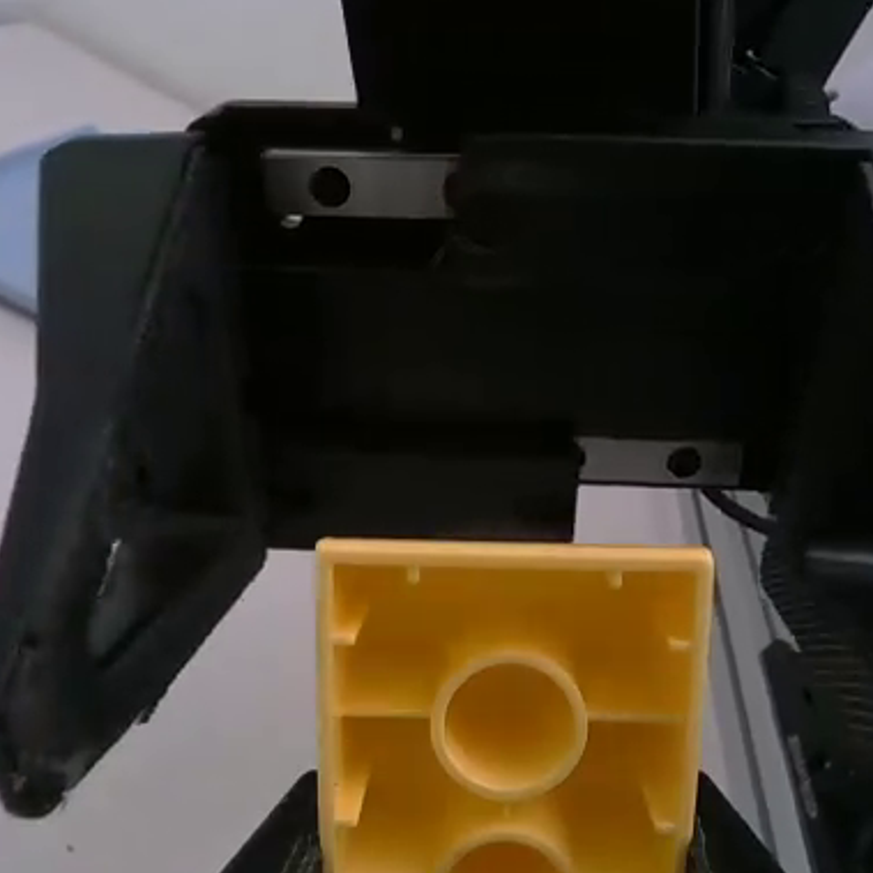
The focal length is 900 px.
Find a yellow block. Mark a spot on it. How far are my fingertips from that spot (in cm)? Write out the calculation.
Where the fingertips would meet: pixel (487, 823), depth ≈ 9.5 cm
Yellow block: pixel (512, 689), depth ≈ 7.8 cm
Ahead = object depth − fingertip depth = 7.8 − 9.5 = -1.7 cm
Right of the fingertips ≈ 0.2 cm
Down from the fingertips ≈ -1.8 cm
Straight-line distance = √(ahead² + right² + down²) = √((-1.7)² + 0.2² + (-1.8)²) = 2.5 cm
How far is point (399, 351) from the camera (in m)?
0.135
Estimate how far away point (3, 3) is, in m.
0.778
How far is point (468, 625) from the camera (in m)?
0.077
